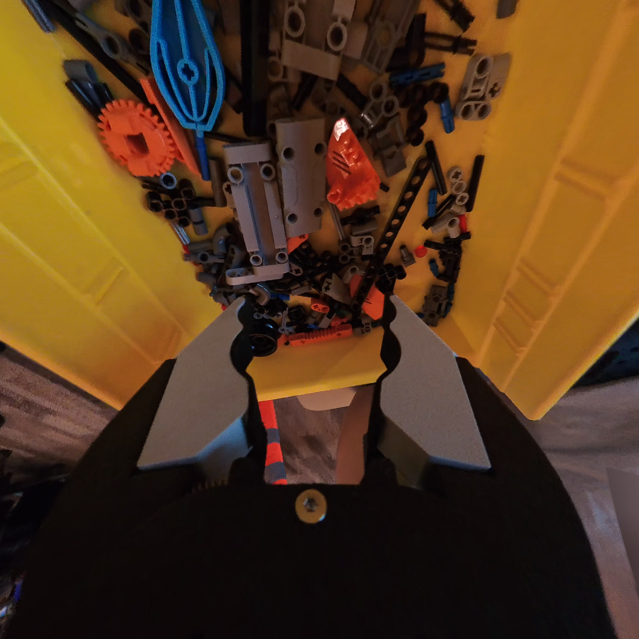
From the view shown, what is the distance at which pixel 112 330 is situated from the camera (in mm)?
119

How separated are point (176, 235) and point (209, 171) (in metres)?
0.048

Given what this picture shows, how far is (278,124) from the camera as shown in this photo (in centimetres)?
11.7

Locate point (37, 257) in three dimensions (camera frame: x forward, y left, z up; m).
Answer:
(0.093, 0.098, 0.022)

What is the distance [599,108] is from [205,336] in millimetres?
158

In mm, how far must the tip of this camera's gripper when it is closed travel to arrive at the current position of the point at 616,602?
347

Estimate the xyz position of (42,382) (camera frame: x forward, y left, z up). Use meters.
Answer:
(1.430, 1.476, -0.335)

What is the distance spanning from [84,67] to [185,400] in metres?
0.140

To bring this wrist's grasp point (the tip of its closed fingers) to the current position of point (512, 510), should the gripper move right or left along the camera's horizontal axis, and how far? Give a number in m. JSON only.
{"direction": "right", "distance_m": 0.038}

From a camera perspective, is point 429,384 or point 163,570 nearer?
point 163,570

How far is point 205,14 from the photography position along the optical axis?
0.100 m

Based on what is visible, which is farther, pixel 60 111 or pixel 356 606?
pixel 60 111

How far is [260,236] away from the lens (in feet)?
0.532

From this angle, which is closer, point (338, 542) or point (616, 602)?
point (338, 542)

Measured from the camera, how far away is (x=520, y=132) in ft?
0.398

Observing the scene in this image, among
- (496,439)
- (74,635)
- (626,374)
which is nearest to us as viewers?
(74,635)

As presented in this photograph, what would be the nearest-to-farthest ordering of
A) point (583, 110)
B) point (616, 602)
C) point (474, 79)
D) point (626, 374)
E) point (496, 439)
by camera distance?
point (496, 439), point (583, 110), point (474, 79), point (616, 602), point (626, 374)

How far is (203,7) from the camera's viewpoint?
0.326 feet

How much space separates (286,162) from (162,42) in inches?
2.27

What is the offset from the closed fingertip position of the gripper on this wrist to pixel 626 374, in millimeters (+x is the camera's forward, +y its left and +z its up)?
(147, -344, -76)

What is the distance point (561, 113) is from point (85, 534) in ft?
0.616

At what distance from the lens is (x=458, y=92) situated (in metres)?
0.128

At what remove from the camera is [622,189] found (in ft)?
0.297

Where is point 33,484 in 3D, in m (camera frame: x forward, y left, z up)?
(2.216, 2.364, -1.366)

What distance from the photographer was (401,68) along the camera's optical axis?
0.117 meters

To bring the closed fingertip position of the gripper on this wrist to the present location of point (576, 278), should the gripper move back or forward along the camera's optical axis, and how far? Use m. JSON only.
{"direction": "back", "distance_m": 0.038}

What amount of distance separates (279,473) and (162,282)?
98.0cm
